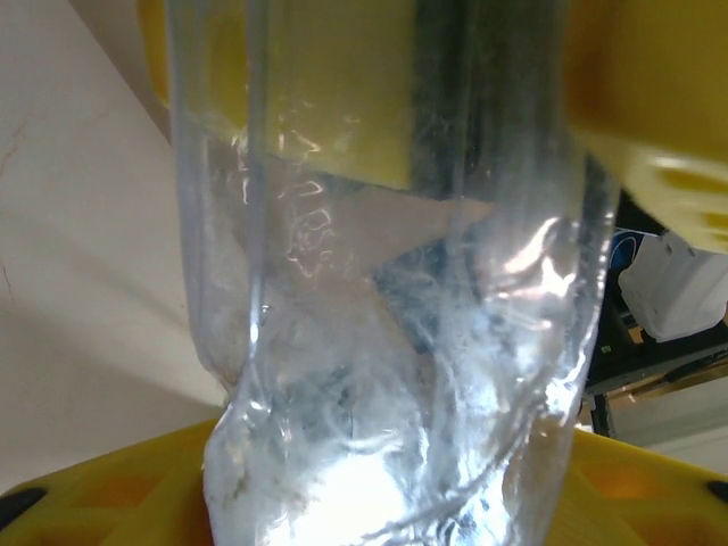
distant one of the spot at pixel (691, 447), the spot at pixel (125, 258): The spot at pixel (691, 447).
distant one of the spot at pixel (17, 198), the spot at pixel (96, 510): The spot at pixel (17, 198).
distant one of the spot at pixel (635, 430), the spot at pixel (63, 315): The spot at pixel (635, 430).
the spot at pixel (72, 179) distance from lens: 0.42m.
